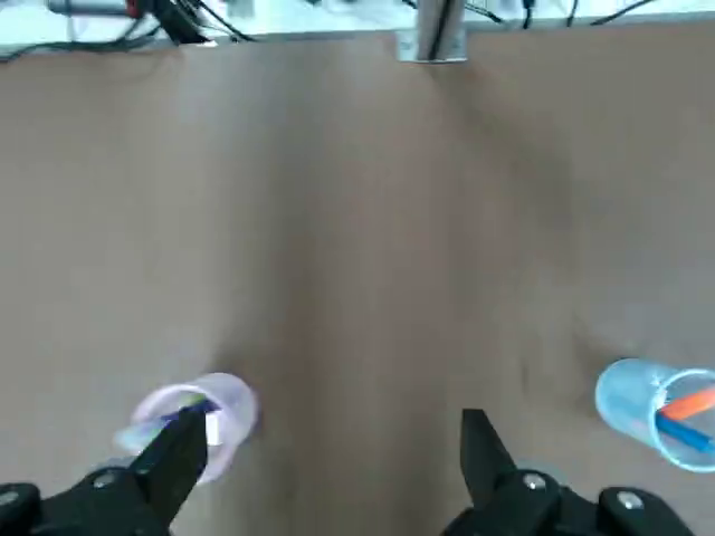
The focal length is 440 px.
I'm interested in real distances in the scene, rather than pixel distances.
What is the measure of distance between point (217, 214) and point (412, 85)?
271mm

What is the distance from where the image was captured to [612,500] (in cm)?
8.9

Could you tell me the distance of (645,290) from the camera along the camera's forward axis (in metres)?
0.49

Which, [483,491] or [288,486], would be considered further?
[288,486]

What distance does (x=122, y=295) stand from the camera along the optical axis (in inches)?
19.18

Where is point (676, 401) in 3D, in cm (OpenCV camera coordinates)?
(30.9, 12.4, 41.9)

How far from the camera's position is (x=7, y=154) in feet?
1.63

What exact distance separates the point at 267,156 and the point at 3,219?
30.9 centimetres

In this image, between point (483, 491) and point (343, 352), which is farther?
point (343, 352)

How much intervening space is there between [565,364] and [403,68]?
38.6 centimetres

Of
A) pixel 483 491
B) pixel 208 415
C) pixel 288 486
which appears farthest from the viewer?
pixel 288 486

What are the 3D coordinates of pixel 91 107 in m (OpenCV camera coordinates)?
(-0.312, -0.194, 0.500)

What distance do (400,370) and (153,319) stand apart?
0.28 metres

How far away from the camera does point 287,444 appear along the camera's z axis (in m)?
0.48

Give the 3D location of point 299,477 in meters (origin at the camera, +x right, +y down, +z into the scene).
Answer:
(-0.065, 0.224, 0.475)

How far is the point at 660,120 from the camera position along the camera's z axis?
1.632 ft

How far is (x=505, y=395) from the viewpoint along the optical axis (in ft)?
1.58

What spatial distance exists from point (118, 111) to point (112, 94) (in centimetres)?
2.2

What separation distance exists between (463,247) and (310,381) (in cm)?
22.8

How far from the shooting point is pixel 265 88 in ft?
1.65

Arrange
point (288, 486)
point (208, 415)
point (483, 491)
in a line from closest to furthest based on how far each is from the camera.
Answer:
1. point (483, 491)
2. point (208, 415)
3. point (288, 486)

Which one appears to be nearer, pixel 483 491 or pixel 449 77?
pixel 483 491

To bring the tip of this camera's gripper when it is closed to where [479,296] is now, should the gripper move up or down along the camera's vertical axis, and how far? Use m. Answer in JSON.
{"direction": "up", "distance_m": 0.026}

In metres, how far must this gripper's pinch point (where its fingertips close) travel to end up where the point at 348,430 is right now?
0.34

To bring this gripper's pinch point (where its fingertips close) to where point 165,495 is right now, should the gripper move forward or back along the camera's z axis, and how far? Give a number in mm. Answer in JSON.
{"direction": "back", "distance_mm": 44}

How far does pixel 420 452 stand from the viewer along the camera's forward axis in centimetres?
47.8

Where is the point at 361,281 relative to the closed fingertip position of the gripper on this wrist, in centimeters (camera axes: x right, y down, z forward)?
(1.1, -4.2, 33.3)
